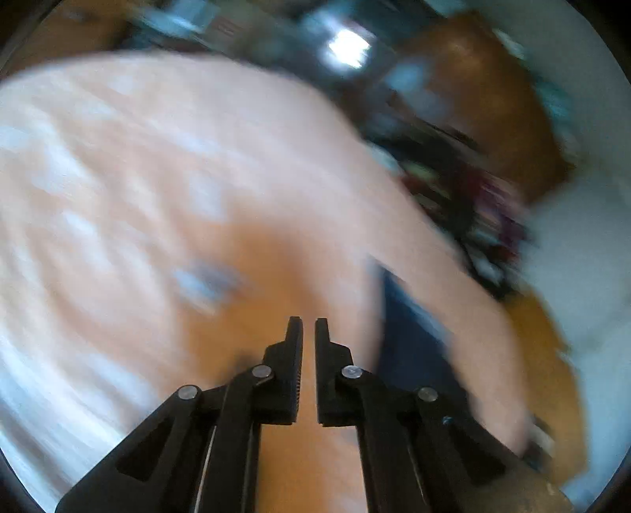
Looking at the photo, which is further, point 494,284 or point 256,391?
point 494,284

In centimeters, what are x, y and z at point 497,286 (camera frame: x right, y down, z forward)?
(128.8, 18.4, 135.3)

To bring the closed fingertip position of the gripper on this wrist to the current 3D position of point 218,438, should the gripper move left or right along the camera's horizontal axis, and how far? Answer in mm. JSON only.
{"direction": "left", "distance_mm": 25}

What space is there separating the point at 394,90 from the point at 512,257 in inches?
62.77

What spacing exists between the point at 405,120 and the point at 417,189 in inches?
20.82

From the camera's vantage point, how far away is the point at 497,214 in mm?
1448

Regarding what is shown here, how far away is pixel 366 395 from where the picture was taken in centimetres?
6.9

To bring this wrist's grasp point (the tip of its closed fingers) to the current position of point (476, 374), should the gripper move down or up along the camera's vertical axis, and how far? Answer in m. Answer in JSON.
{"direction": "down", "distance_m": 0.297}

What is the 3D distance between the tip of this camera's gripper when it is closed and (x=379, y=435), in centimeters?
8.2

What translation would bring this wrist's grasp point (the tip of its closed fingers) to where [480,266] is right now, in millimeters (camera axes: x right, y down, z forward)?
(1143, 7, 1255)

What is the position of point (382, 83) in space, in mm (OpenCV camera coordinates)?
(535, -1390, 1486)

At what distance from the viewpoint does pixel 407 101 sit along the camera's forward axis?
1.534m

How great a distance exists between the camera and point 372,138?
143.7 cm

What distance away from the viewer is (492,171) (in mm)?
1602

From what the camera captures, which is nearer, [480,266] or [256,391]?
[256,391]

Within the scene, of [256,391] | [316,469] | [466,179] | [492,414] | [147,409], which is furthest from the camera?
[466,179]

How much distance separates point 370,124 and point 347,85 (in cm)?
38.8

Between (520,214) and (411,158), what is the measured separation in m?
1.088

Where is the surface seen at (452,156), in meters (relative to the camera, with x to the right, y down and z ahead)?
(0.890, -0.671, 1.284)

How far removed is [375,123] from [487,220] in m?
1.149

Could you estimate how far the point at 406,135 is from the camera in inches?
53.18

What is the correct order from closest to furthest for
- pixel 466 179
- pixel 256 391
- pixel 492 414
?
1. pixel 256 391
2. pixel 492 414
3. pixel 466 179

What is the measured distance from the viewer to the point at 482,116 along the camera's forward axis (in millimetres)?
1401

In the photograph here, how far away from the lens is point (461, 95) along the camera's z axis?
1376 millimetres

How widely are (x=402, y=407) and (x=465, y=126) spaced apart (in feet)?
7.260

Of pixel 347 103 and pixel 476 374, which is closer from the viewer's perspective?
pixel 476 374

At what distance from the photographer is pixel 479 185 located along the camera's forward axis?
1.377 m
